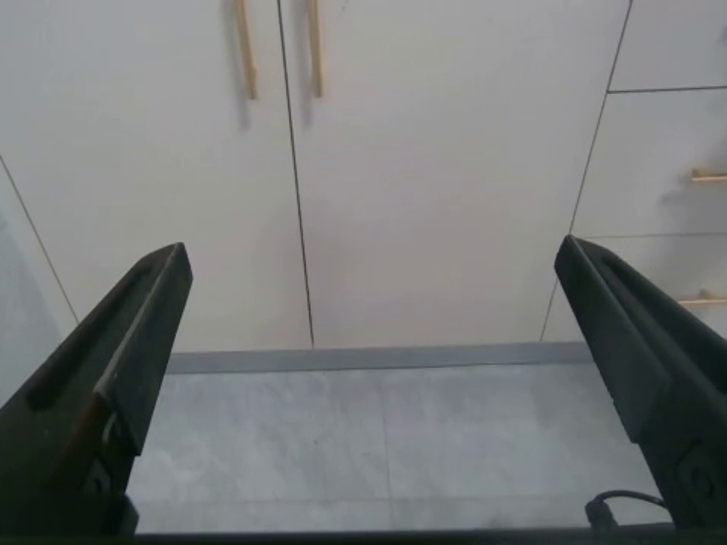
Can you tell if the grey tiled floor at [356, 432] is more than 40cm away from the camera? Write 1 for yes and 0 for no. 1
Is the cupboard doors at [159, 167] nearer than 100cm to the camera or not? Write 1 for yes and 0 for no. 1
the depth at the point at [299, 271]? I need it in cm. I'd estimate 78.4cm.
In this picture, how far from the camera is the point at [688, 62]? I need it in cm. Depth: 63.4cm.
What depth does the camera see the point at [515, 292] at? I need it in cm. Somewhere near 84.1cm.
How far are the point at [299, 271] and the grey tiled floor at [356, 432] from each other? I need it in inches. Estimated: 12.6in.
